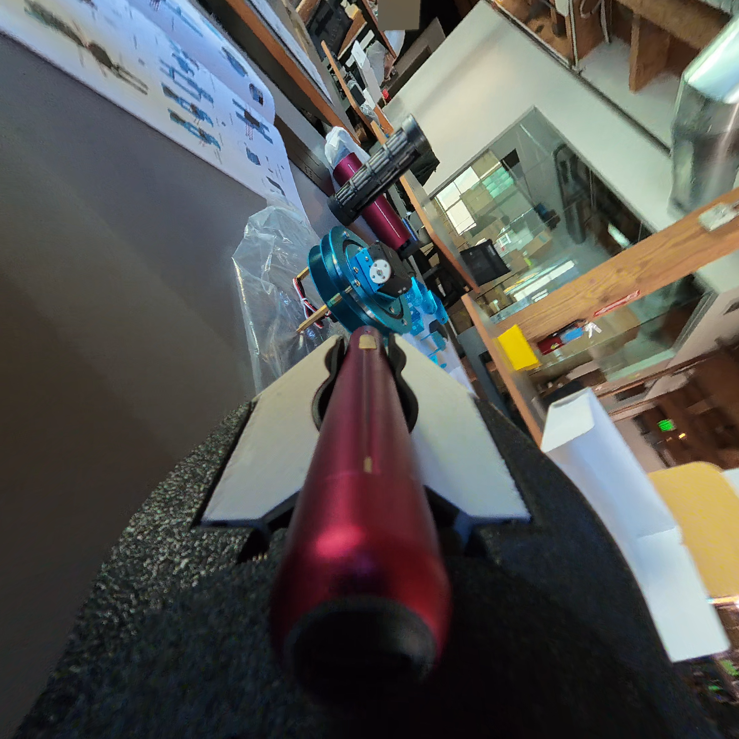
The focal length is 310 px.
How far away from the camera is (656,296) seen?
3.535 metres

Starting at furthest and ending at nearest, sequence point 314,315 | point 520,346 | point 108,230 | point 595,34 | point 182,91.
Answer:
point 595,34 → point 520,346 → point 182,91 → point 314,315 → point 108,230

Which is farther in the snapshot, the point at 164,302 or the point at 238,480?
the point at 164,302

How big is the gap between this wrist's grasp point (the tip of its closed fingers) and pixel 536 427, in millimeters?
1193

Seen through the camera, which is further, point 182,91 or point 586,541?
point 182,91

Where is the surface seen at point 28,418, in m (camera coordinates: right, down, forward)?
(-0.137, 0.020, 0.124)

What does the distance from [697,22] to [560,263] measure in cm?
210.2

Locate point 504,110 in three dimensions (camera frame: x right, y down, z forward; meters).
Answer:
(2.087, -4.017, 4.811)

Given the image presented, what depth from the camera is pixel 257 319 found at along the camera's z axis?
25.5 cm

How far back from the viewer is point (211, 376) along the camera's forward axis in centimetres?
19.7

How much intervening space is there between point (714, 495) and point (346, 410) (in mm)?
1332

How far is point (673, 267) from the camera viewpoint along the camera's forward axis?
6.760 feet

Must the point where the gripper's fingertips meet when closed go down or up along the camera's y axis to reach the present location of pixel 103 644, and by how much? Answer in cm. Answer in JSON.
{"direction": "down", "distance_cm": 5.6}

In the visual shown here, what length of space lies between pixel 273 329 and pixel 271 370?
0.146ft

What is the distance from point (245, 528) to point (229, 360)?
0.172 m

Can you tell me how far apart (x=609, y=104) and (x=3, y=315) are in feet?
19.458

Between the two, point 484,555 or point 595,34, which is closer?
point 484,555

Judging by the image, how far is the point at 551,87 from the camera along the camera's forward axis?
4401 millimetres

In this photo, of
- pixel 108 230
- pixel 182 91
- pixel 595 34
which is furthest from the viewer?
pixel 595 34

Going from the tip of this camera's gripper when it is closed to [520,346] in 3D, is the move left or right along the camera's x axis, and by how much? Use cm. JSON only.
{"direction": "right", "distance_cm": 72.4}

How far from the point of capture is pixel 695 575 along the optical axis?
1.721ft

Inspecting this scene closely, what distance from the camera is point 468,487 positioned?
0.069 m

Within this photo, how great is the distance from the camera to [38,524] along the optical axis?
0.371 feet

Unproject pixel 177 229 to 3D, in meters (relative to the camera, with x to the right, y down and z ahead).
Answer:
(-0.146, -0.107, 0.236)

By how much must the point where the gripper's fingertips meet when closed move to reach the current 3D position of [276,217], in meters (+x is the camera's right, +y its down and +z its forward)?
(-0.104, -0.155, 0.195)

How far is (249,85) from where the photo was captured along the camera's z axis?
459 mm

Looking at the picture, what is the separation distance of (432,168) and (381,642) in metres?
4.159
